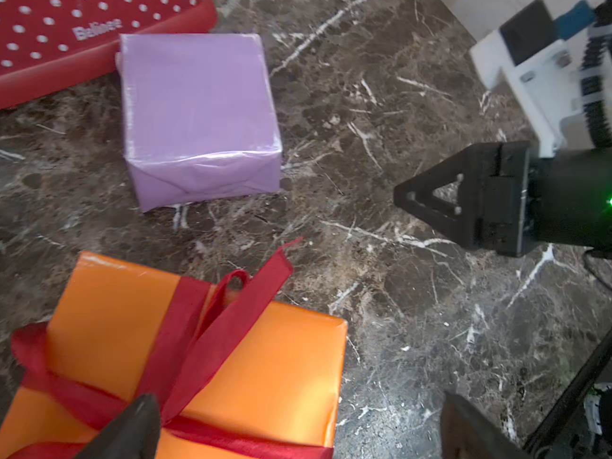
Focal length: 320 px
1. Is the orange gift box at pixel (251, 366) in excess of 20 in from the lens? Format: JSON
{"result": false}
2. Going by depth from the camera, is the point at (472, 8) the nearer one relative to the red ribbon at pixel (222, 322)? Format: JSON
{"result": false}
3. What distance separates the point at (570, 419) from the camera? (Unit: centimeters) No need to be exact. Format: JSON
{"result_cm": 34}
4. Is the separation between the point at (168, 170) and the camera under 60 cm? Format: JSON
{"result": true}
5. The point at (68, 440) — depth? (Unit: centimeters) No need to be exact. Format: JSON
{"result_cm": 16}
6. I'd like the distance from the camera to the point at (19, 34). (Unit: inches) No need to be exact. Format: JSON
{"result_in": 11}
